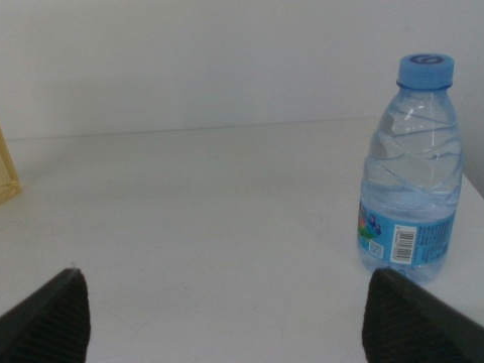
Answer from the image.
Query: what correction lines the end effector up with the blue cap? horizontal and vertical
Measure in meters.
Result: Jog 0.126 metres to the right and 0.038 metres up.
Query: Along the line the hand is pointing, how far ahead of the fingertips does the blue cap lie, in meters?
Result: Estimated 0.179 metres.
